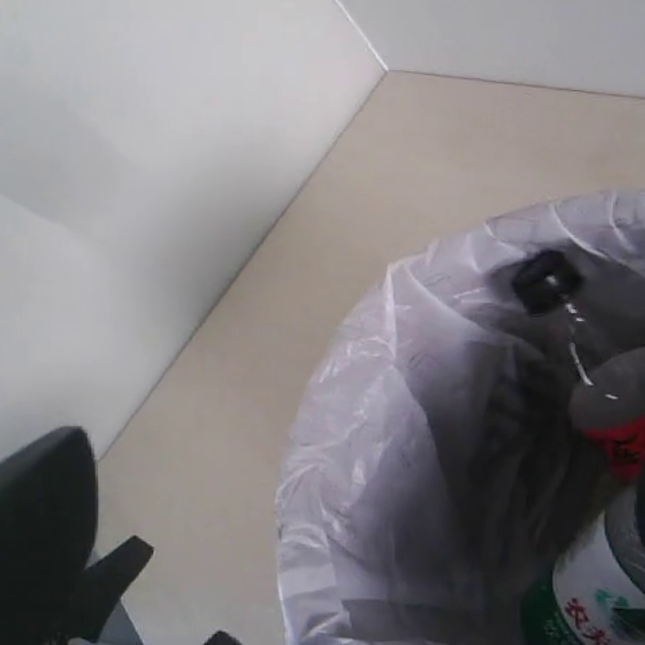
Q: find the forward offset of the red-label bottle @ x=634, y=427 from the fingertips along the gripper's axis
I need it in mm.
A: Approximately 169mm
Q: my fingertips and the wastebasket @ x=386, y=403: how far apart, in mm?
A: Approximately 233mm
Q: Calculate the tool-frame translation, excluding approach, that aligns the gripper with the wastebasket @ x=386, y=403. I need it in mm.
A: Right by 11mm / down by 104mm
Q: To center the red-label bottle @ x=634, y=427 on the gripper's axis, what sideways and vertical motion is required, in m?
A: Right by 0.127m / down by 0.095m
